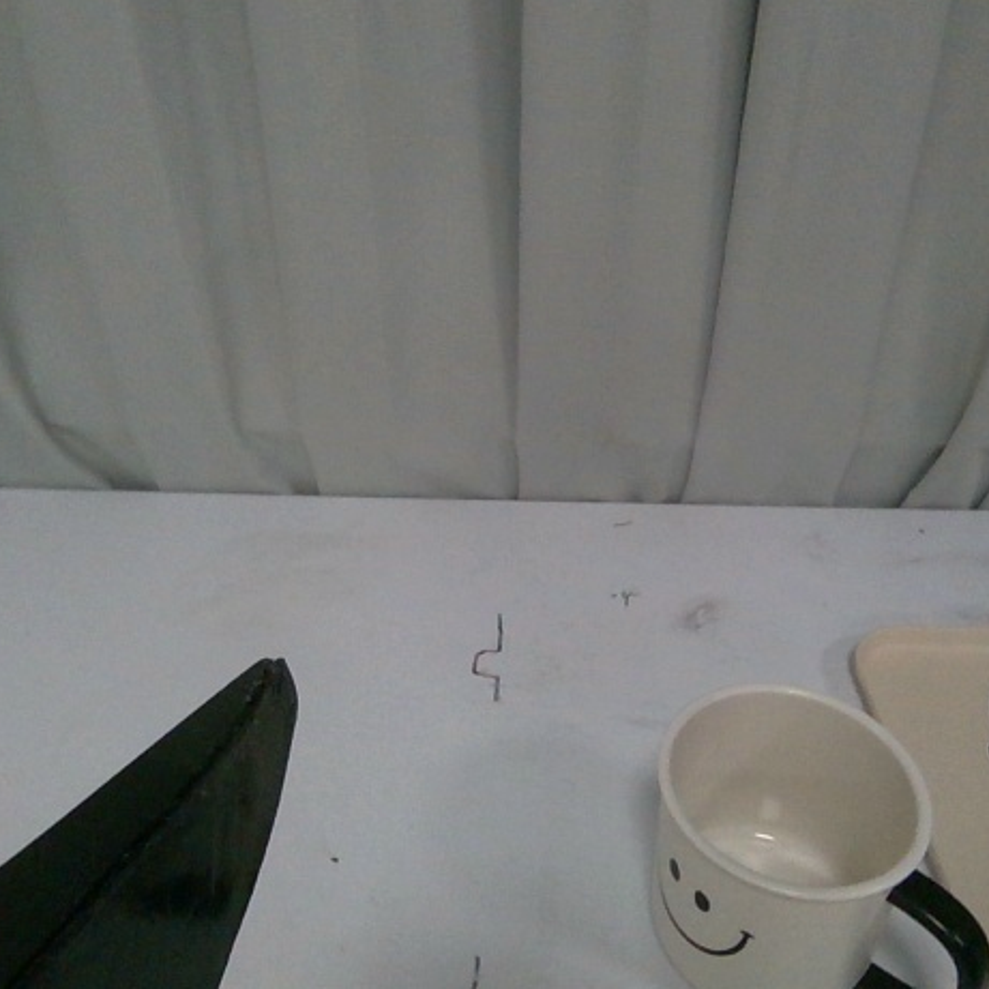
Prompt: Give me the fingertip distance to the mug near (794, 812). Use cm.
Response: Straight-line range from the fingertips to the mug near (794, 812): 31.4 centimeters.

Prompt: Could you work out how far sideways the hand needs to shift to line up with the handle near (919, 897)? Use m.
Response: For the fingers to line up with the handle near (919, 897), the hand should shift 0.112 meters right.

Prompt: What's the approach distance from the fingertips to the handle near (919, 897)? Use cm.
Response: The fingertips would draw level with the handle near (919, 897) after a forward move of 9.5 centimeters.

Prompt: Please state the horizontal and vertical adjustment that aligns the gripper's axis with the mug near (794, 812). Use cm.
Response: The in-plane displacement from the gripper axis to the mug near (794, 812) amounts to 9.9 centimeters right and 24.1 centimeters down.

